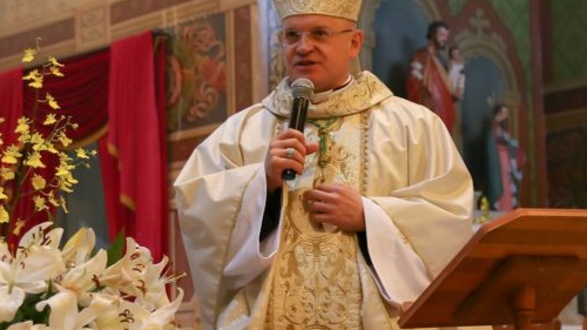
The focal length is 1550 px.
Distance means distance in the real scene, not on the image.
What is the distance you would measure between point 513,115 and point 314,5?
854cm

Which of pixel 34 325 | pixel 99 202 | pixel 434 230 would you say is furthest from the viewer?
pixel 99 202

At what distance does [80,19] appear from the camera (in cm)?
1169

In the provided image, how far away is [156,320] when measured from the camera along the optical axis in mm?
2971

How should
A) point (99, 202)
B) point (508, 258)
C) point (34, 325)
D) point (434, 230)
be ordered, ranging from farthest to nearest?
point (99, 202) → point (434, 230) → point (508, 258) → point (34, 325)

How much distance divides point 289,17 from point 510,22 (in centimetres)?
867

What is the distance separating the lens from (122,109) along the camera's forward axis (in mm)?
10921

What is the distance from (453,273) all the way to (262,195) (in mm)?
788

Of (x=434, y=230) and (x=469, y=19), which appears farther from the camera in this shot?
(x=469, y=19)

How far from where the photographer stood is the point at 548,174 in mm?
12706

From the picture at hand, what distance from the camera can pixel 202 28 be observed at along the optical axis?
10580 millimetres

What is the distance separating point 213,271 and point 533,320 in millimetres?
924

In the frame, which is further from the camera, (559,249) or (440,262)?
(440,262)

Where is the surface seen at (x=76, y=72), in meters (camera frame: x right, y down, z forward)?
(-1.58, -0.68, 11.39)

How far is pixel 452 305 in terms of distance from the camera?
3297 mm

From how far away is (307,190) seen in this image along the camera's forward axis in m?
4.00

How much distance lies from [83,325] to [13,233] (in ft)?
0.75

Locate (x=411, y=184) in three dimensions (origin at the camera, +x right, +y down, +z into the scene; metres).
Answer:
(0.31, 0.05, 4.09)

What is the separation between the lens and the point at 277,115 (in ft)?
13.7

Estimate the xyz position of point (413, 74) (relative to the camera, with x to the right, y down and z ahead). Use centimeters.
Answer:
(91, -68, 1167)

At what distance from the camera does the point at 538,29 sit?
12.8m

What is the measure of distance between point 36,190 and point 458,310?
93cm

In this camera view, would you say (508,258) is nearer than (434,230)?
Yes
